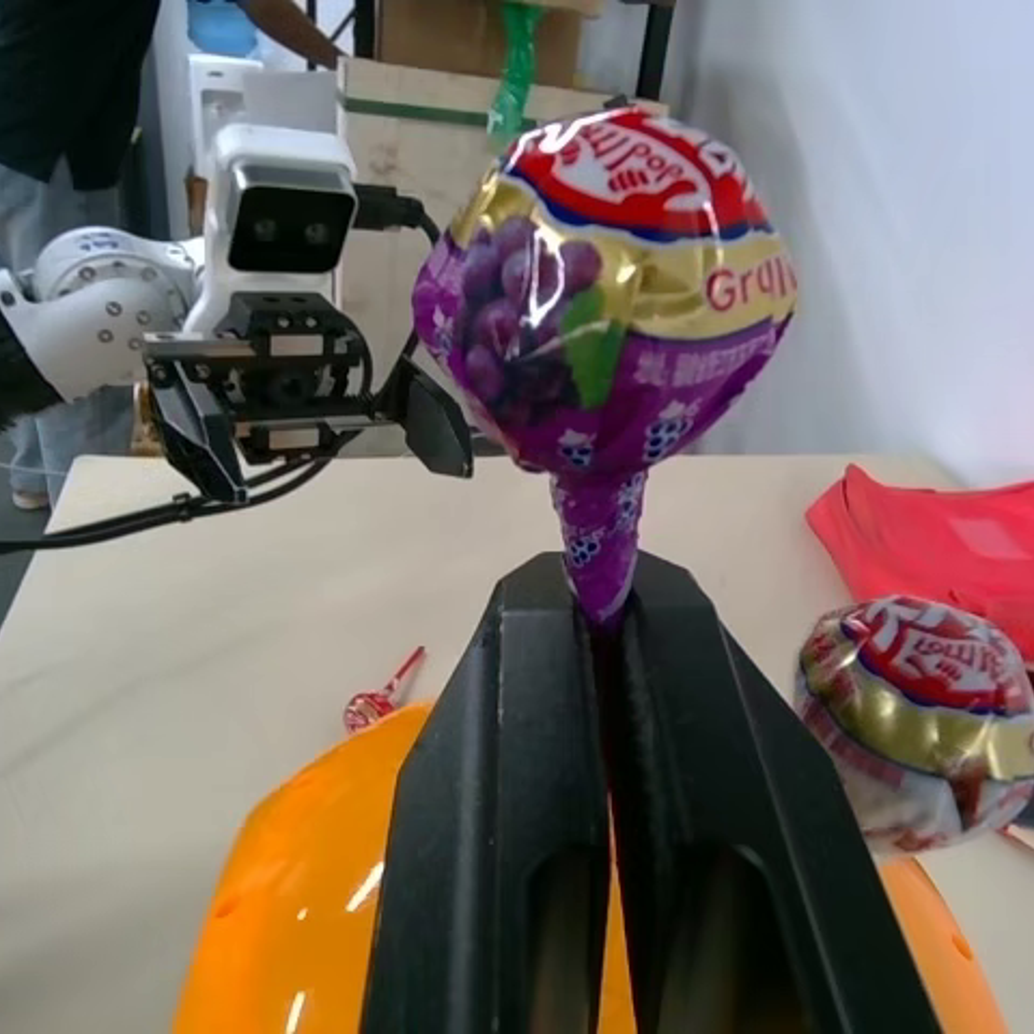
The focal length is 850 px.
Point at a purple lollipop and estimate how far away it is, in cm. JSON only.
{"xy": [604, 289], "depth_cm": 6.6}
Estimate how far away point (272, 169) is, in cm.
27.4
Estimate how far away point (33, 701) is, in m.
0.426
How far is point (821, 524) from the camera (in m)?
0.673
